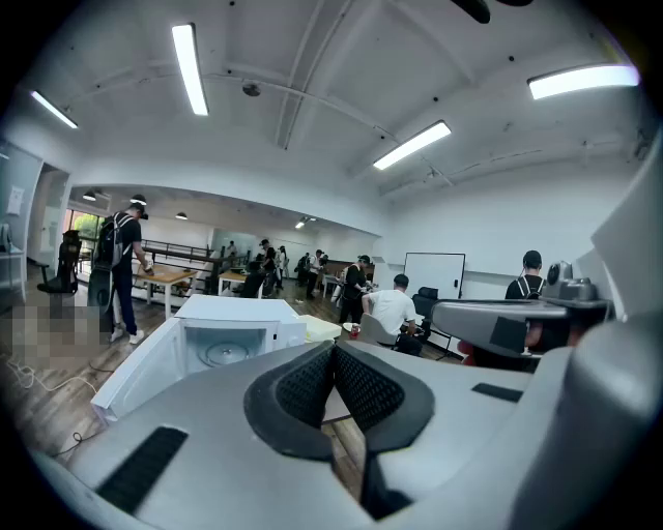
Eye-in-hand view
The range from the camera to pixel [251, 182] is 252.1 centimetres.
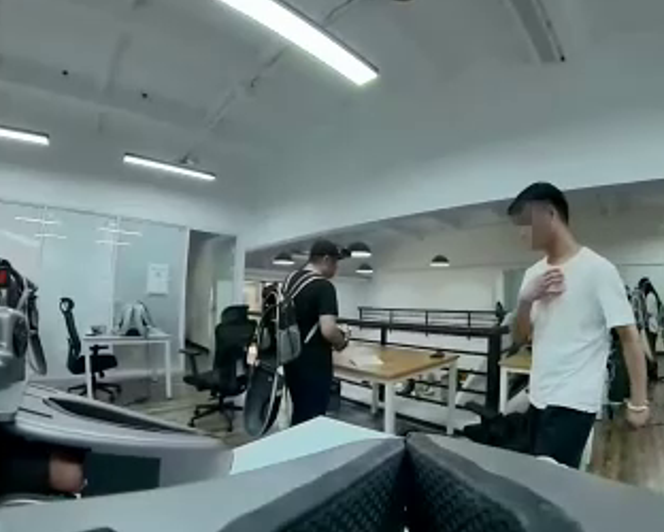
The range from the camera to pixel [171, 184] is 511.7 centimetres.
